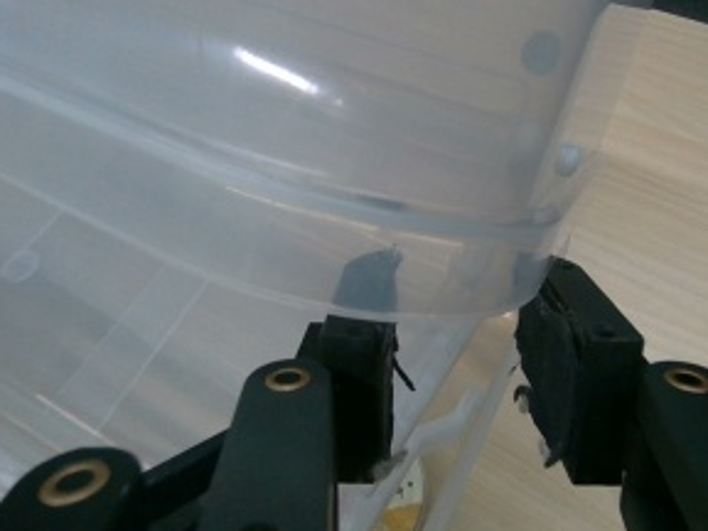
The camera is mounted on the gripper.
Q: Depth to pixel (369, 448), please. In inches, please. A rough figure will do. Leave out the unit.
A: 3
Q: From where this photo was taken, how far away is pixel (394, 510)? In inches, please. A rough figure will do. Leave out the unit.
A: 9
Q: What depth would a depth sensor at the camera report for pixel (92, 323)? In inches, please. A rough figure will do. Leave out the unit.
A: 13
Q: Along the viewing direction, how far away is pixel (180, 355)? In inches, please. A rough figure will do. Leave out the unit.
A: 12
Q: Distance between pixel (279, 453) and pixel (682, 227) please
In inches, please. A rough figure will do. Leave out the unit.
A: 13
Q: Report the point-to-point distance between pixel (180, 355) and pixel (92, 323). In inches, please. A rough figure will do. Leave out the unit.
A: 2
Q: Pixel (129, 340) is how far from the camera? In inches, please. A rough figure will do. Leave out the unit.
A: 12
